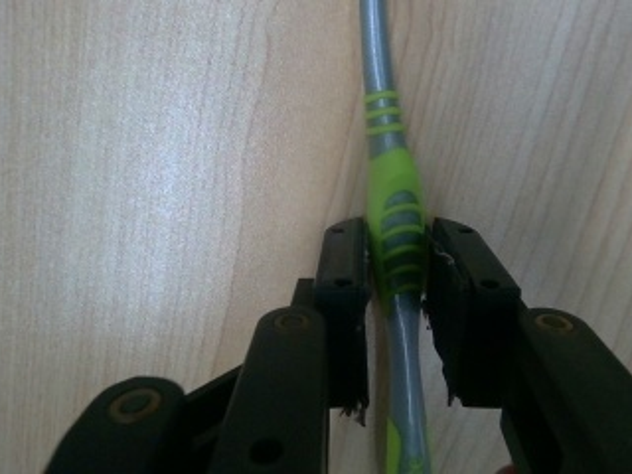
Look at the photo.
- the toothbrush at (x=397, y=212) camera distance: 3 inches.
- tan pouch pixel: No tan pouch in this image.
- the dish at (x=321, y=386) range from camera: Can't see any dish.
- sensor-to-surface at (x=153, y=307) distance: 4 inches.
